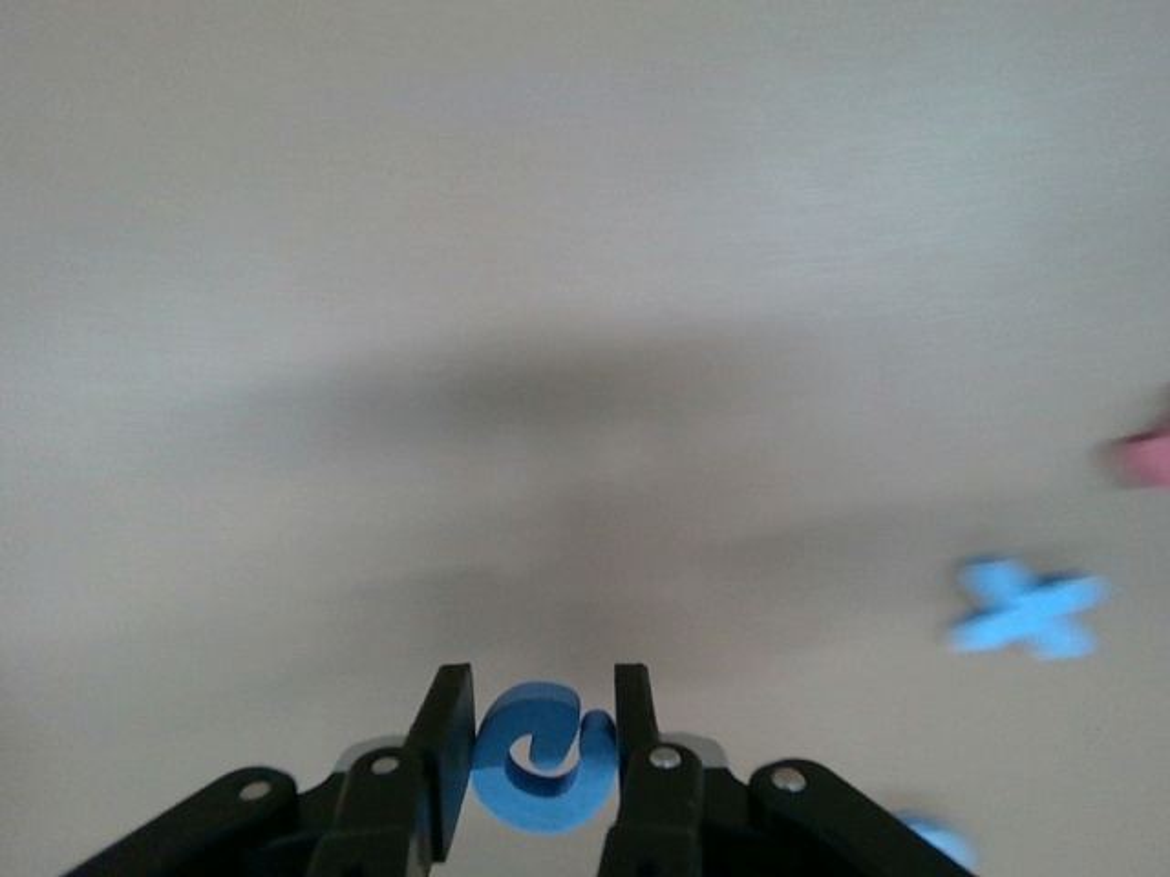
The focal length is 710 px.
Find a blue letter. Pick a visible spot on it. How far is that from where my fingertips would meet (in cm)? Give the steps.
Where the fingertips would meet: at (542, 698), depth ≈ 16.4 cm
Blue letter: at (540, 753), depth ≈ 15.1 cm
Ahead = object depth − fingertip depth = 15.1 − 16.4 = -1.3 cm
Right of the fingertips ≈ 0.0 cm
Down from the fingertips ≈ 0.7 cm
Total distance = √(ahead² + right² + down²) = √((-1.3)² + 0.0² + 0.7²) = 1.5 cm
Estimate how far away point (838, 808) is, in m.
0.10
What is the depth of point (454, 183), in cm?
20.7
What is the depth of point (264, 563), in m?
0.24
